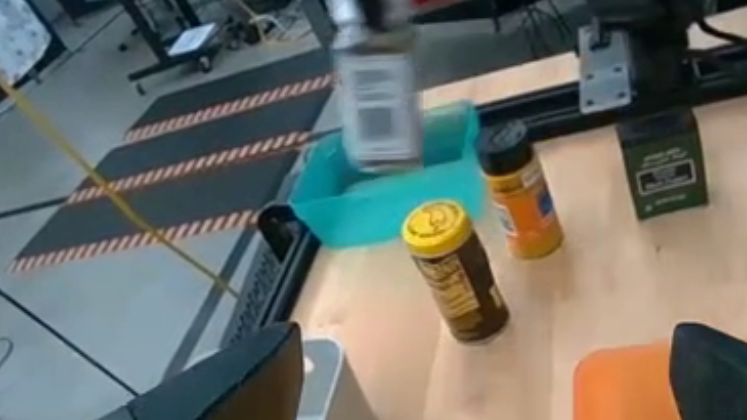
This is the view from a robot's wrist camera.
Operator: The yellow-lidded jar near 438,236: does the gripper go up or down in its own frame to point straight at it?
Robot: down
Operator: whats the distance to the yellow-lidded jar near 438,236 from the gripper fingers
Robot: 34.7 cm
